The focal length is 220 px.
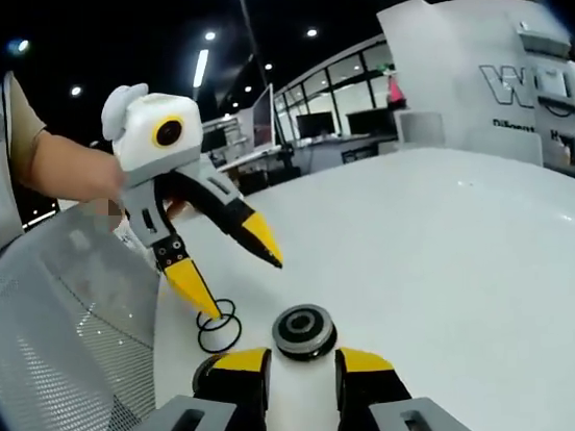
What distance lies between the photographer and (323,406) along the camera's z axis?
9.2 cm

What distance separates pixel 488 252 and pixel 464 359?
148 millimetres

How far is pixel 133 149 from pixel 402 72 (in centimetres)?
251.5

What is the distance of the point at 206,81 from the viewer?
2.870m

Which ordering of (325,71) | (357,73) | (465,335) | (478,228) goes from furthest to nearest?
(325,71)
(357,73)
(478,228)
(465,335)

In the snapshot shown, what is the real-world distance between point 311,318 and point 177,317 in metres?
0.156

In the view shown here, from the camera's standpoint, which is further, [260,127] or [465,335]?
[260,127]

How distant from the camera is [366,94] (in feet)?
9.257

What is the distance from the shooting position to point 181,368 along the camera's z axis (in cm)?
13.5

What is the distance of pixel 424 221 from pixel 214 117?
4140 mm

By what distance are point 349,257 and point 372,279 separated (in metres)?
0.048

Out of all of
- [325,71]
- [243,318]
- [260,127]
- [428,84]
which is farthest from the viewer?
[325,71]

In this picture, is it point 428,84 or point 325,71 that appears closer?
point 428,84

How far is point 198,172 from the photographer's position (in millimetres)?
178

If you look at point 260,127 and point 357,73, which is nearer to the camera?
point 260,127

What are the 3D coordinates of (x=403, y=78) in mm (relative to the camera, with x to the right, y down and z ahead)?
(1154, -1472, 1736)

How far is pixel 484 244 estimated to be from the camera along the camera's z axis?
182mm

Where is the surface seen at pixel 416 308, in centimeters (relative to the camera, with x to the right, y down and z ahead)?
(10.2, 7.2, 14.2)

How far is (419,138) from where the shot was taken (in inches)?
57.95

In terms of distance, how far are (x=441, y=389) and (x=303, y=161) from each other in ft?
7.795

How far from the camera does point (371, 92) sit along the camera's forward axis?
2721mm

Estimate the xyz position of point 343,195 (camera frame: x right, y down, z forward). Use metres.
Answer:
(0.116, -0.044, 0.453)

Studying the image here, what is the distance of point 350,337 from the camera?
13.7 cm
